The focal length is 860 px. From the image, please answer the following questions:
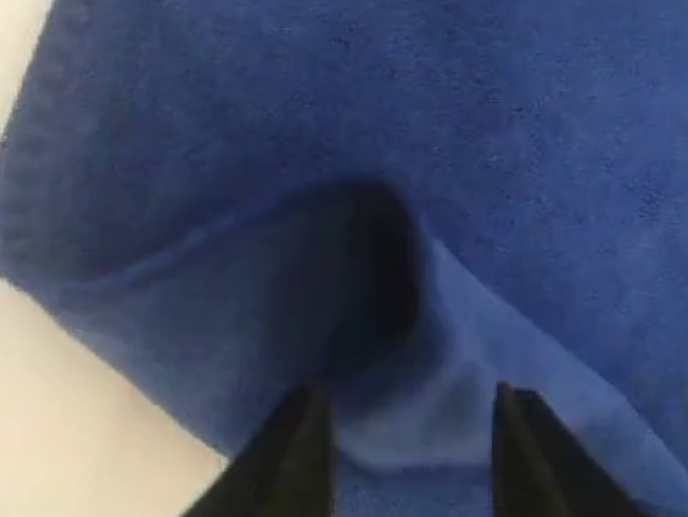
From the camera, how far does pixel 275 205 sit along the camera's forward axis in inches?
5.48

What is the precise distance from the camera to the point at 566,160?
0.17 meters

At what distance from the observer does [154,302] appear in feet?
0.44

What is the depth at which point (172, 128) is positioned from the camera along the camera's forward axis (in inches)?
5.19

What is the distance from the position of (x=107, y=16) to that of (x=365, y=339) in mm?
66

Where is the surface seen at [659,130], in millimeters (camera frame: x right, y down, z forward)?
(69, -28, 184)

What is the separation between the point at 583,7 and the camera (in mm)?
170

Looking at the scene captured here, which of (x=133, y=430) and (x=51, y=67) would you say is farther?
(x=133, y=430)

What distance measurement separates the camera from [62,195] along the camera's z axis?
5.09 inches

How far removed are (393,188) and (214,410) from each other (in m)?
0.05

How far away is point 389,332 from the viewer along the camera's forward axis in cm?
15.0

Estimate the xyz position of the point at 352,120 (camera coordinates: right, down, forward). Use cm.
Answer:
(0.1, -2.3, 14.4)

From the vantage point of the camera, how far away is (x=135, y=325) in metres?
0.14

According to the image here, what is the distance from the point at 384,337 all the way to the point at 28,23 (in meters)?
0.08

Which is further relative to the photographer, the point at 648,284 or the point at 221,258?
the point at 648,284

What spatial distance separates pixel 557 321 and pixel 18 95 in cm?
11.0

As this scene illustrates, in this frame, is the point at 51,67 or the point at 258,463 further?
the point at 51,67

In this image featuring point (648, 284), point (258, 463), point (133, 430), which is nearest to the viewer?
point (258, 463)

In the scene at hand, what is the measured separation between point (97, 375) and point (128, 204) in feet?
0.12

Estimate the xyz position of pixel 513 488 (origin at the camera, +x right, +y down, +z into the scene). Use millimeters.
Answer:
(20, 27, 100)

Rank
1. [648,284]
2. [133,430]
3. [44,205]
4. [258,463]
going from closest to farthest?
[258,463]
[44,205]
[133,430]
[648,284]

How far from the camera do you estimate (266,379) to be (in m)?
0.14

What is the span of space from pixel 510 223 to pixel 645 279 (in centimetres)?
4.4
